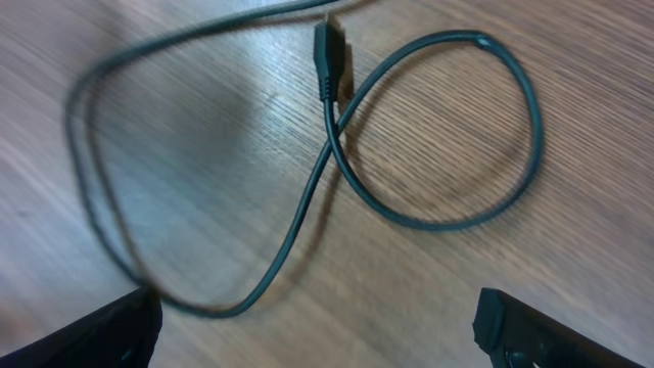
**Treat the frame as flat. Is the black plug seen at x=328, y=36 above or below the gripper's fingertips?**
In the frame, the black plug seen at x=328, y=36 is above the gripper's fingertips.

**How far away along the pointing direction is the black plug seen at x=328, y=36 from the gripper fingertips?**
The black plug seen at x=328, y=36: 0.127 metres.

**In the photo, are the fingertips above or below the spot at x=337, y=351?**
In the photo, the fingertips are above the spot at x=337, y=351.

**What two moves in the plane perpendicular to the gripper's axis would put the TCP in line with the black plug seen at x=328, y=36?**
The gripper should go 0.002 metres to the right and 0.069 metres up.

